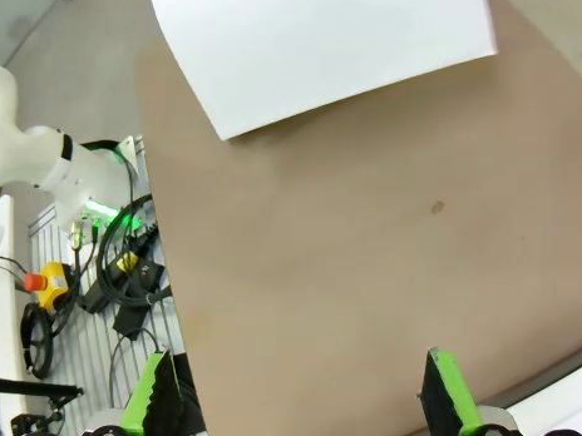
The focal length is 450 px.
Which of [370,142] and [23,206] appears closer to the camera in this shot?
[370,142]

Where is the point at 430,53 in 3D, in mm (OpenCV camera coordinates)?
(139, -166, 418)

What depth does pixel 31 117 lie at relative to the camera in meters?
2.840

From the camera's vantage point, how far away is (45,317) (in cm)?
86.1

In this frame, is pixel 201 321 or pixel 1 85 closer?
pixel 201 321

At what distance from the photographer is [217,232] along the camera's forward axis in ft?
1.964

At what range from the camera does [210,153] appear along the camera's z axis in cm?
65.5

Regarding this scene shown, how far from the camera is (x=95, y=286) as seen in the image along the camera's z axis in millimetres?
832

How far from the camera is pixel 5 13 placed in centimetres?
331.9

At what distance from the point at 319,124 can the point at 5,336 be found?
85.6 cm

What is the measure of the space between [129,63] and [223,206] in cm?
217.5

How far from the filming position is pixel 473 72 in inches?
20.09

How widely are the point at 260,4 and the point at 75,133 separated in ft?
7.923

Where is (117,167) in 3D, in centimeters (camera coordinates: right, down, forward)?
(-36.0, -10.6, 88.9)

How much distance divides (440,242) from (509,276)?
3.26 inches

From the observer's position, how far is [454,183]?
477 millimetres

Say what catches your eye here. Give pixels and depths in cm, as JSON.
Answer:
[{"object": "held sheet", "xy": [321, 9], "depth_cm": 38.0}]

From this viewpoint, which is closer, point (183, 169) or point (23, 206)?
point (183, 169)
